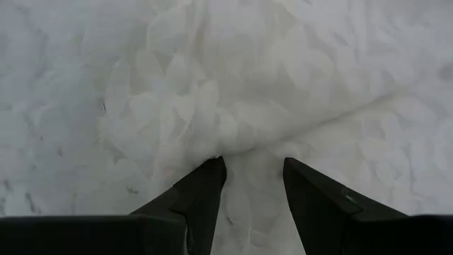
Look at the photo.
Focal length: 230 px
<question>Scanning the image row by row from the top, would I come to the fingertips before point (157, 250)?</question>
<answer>Yes</answer>
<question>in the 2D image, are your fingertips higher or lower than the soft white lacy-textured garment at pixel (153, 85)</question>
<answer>Lower</answer>
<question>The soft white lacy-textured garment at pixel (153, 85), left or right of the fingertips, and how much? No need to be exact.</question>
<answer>Left 2 inches</answer>
